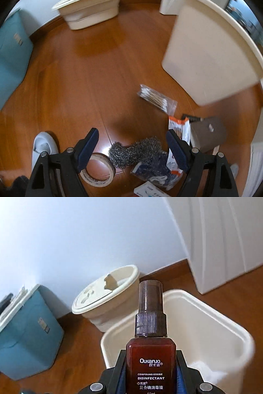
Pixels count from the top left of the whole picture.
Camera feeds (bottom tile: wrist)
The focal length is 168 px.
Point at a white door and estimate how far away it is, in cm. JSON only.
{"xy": [233, 209], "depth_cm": 55.5}
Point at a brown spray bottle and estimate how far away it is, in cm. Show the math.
Position in the image: (150, 371)
Opposite edges: (125, 360), (176, 360)
Size in the image = 176 − 125 = 51 px
True size ≈ 3.1 cm
Depth = focal length × true size / size in the image = 168 × 3.1 / 51 = 10.2 cm
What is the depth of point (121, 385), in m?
0.086
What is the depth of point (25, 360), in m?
0.697
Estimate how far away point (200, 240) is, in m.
0.615
